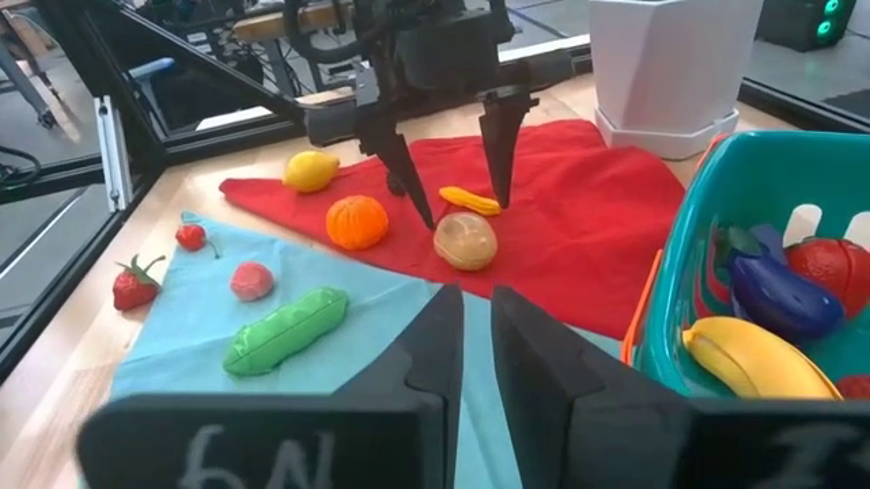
farther from camera: the eggplant or the lemon? The lemon.
farther from camera: the green pea pod or the banana? The green pea pod.
how big is the green pea pod lengthwise
In inches, please. 3.6 inches.
